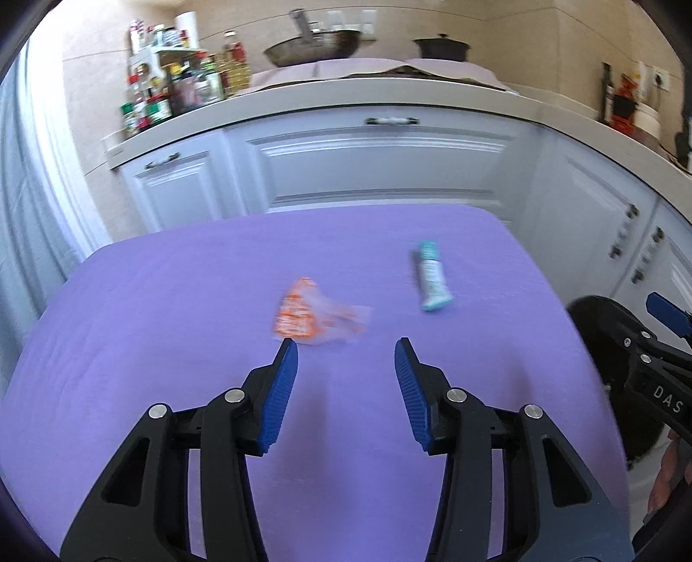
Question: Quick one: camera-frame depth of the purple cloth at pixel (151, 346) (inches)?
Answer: approx. 7.8 inches

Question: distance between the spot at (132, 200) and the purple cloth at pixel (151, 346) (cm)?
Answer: approx. 68.9 centimeters

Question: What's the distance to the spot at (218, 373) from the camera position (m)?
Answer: approx. 0.180 meters

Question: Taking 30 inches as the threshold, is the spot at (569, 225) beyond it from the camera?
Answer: no

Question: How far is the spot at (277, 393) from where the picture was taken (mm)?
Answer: approx. 86 millimeters

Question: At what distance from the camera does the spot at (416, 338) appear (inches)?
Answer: approx. 7.6 inches

